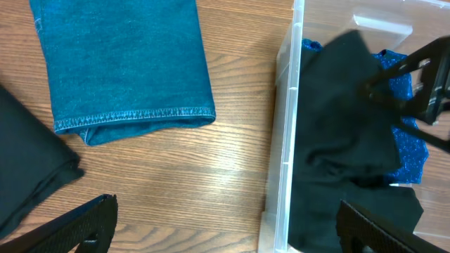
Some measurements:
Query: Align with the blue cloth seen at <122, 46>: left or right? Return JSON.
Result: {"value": "left"}
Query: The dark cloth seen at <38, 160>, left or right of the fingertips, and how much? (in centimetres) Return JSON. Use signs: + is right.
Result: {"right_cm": -24.7}
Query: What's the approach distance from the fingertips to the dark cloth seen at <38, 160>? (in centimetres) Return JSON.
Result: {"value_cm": 17.6}
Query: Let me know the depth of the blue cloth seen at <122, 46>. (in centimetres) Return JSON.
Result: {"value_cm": 31.8}
